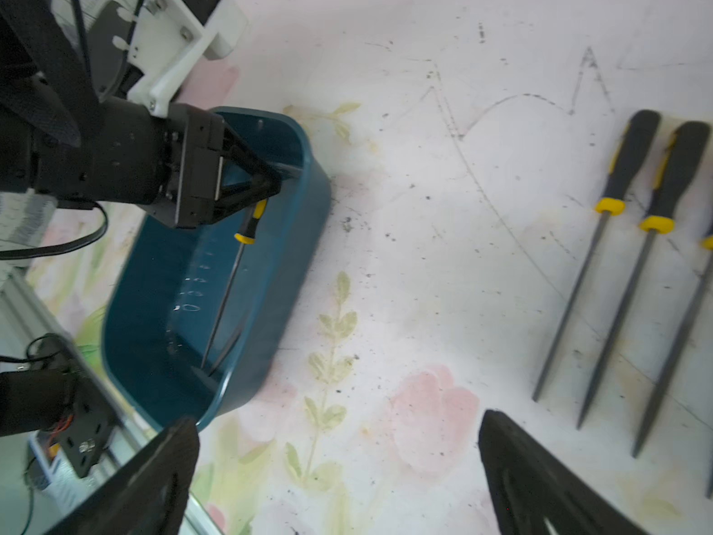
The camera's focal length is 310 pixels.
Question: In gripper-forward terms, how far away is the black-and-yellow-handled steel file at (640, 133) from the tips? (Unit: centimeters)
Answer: 13.3 centimeters

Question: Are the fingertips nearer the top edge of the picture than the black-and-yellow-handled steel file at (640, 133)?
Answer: No

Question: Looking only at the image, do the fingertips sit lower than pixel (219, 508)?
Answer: No

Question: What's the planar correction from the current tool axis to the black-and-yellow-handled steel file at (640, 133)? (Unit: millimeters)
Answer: Right 182 millimeters, up 68 millimeters

